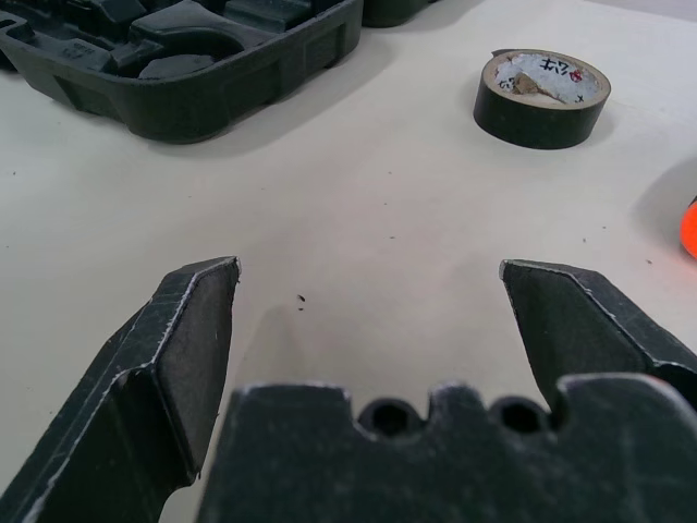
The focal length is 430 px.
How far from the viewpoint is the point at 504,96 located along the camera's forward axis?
6.96 inches

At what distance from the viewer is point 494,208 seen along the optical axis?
15.1 cm

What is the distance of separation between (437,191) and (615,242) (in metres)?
0.061

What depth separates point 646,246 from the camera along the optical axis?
139 mm

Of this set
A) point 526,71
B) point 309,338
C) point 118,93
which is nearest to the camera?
point 309,338

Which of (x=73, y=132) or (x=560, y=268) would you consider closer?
(x=560, y=268)

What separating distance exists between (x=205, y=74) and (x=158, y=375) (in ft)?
0.442

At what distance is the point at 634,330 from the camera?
64 mm

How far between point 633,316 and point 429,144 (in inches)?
4.91

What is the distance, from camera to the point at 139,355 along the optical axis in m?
0.060

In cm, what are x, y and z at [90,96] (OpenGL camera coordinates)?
(-10.9, 6.8, -18.3)

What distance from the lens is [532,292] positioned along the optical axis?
3.55 inches

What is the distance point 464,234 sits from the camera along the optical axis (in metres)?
0.142

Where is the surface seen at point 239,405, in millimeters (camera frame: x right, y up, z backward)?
(-13, -18, -51)

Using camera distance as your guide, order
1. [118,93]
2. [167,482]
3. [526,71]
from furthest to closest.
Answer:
1. [526,71]
2. [118,93]
3. [167,482]

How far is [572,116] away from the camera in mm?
172

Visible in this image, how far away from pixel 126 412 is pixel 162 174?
0.123 meters

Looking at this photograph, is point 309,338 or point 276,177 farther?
point 276,177

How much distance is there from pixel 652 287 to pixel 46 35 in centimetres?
27.2

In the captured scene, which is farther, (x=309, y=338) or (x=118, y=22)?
(x=118, y=22)

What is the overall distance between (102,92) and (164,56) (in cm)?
4.3

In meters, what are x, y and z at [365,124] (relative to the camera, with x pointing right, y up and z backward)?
(0.009, 0.057, -0.187)

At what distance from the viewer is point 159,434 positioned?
0.062 m
